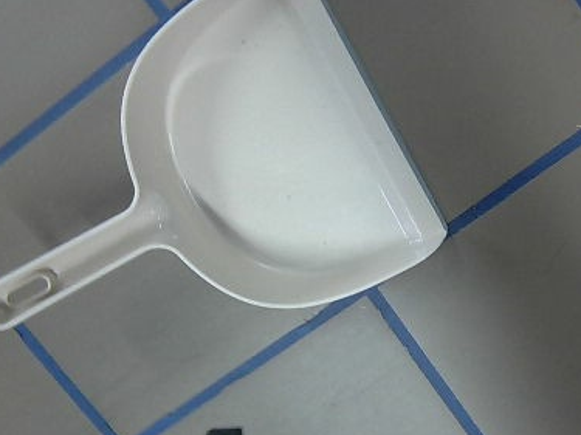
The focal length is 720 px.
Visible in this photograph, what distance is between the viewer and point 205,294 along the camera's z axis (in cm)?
55.8

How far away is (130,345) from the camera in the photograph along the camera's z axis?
569 mm

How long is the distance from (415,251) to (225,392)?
18.7 centimetres

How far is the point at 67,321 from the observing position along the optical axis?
567mm

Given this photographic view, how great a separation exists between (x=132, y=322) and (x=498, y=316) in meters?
0.282

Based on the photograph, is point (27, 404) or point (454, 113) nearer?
point (454, 113)

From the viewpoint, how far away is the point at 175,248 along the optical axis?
50.6 centimetres

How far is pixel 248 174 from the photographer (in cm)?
52.6

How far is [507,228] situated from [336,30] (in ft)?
0.618

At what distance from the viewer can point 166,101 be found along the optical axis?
517mm

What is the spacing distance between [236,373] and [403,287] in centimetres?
14.8

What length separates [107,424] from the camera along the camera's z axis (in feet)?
1.889

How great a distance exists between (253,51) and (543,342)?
0.997 ft

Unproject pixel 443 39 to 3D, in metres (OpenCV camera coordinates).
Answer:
(0.107, -0.124, 0.503)

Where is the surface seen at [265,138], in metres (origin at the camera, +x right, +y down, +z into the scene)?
(-0.017, -0.056, 0.522)

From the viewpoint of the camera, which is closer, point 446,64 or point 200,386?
point 446,64

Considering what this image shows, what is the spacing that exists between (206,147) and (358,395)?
22.3 cm

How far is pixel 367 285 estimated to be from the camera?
20.49 inches

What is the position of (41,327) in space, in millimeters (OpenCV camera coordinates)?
(-191, 85, 567)

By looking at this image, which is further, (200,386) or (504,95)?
(200,386)

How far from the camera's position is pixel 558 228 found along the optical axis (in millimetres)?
515
